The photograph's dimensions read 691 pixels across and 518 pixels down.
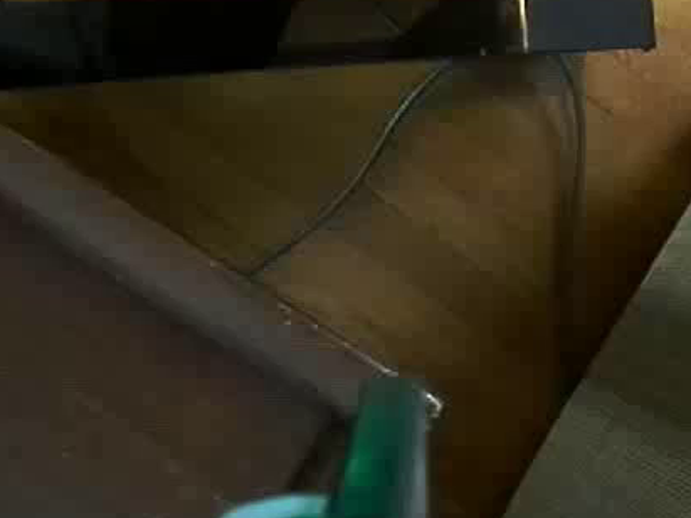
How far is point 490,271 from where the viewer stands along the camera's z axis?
1265mm

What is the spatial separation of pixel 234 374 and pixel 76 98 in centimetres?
72.4

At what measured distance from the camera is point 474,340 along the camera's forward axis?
1265 millimetres

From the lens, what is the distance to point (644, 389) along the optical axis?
1.009 metres

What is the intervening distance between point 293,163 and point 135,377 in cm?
70.6

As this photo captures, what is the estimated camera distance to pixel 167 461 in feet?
1.799

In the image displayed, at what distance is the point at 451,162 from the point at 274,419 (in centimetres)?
74.1

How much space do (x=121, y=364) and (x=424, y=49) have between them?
666 millimetres

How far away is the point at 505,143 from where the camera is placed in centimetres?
126.4

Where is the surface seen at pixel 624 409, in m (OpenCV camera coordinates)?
(0.238, 0.129, 1.030)

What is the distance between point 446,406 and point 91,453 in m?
0.750

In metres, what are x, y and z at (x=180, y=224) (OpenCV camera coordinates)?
(-0.155, -0.033, 1.228)

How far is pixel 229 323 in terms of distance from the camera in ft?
1.750

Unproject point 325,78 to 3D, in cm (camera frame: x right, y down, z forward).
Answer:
(-1.7, -17.8, 123.8)

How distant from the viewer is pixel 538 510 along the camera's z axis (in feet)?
3.606

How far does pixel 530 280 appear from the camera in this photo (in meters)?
1.270

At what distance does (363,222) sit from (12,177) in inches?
29.06

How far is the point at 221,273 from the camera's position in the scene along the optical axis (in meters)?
0.537
